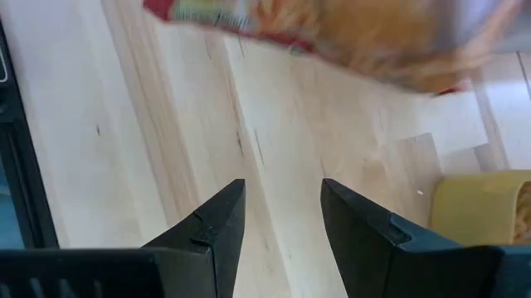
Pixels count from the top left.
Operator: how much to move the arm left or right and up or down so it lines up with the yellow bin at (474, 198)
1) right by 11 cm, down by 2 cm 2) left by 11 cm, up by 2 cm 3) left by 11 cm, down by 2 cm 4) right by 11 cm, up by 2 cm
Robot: 1) right by 11 cm, down by 2 cm
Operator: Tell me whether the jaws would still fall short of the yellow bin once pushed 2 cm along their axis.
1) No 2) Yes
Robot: 2) Yes
